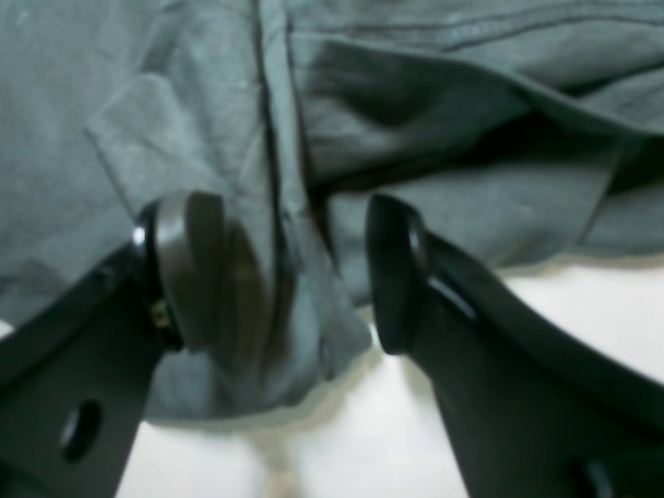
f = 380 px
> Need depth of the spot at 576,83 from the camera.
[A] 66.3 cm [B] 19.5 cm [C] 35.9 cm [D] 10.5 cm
[D]
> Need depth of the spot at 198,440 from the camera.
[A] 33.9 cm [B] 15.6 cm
[B]
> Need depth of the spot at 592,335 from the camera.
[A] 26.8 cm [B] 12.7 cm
[B]
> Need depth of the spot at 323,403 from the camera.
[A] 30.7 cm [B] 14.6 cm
[B]
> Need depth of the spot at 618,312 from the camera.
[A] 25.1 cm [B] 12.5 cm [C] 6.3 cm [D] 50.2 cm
[B]
